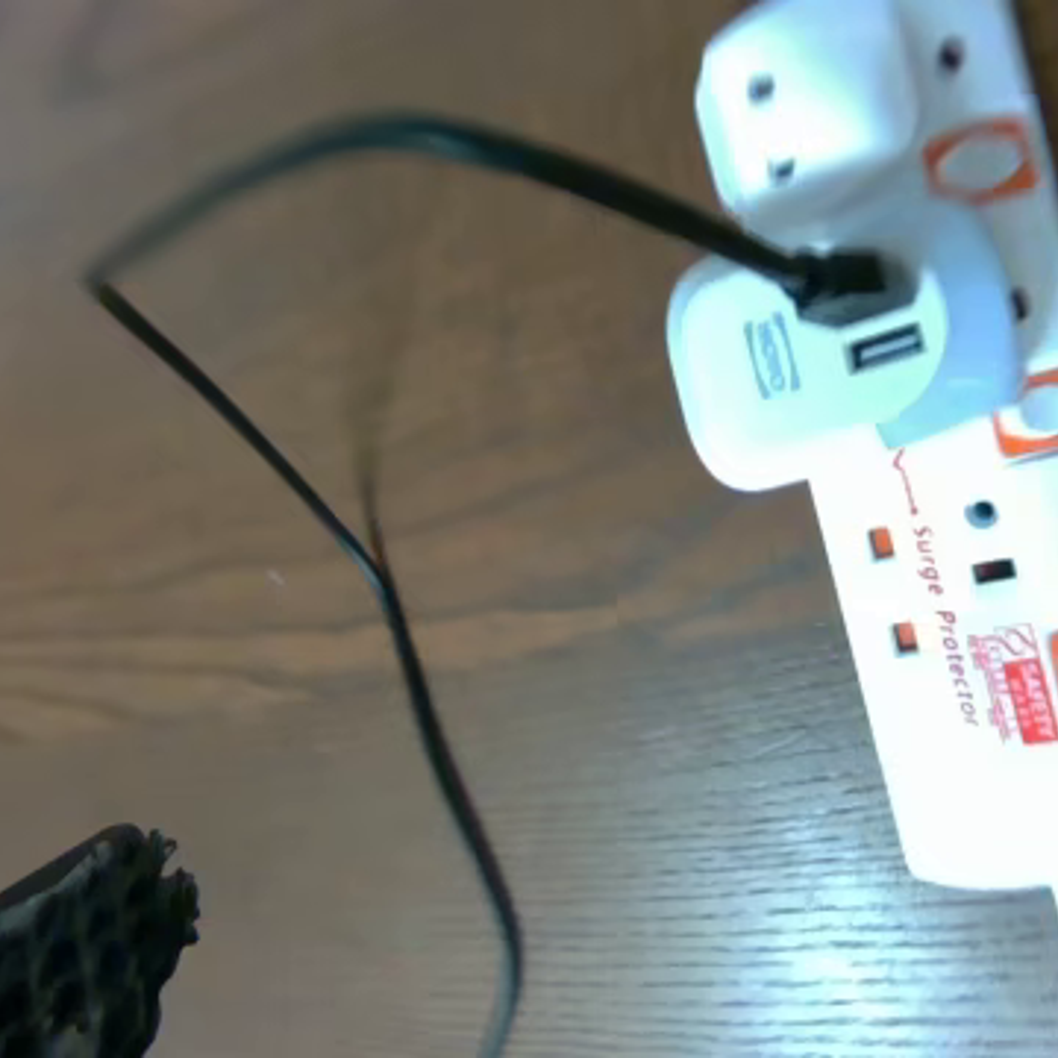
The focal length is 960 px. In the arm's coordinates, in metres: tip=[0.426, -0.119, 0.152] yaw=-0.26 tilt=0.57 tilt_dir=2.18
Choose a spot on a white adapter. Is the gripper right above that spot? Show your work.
White adapter: pixel (933, 409)
Going straight down, the gripper lands at: (876, 636)
Error right in the image ≈ 0.016 m
Error up in the image ≈ 0.050 m
Image right, in the arm's axes = (cos(yaw), sin(yaw)) = (cos(-0.26), sin(-0.26)) = (0.966, -0.257)
Image up, in the arm's axes = (-sin(yaw), cos(yaw)) = (0.257, 0.966)
Move = error right × image right + error up × image up = 0.016 × (0.966, -0.257) + 0.050 × (0.257, 0.966) = (0.028, 0.044) m
Goal = tip + move = (0.426, -0.119) + (0.028, 0.044) = (0.454, -0.075) m
Distance to move = √(0.028² + 0.044²) = 0.052 m
Lined up (within 0.02 m)? 0.052 ≥ 0.02, so no
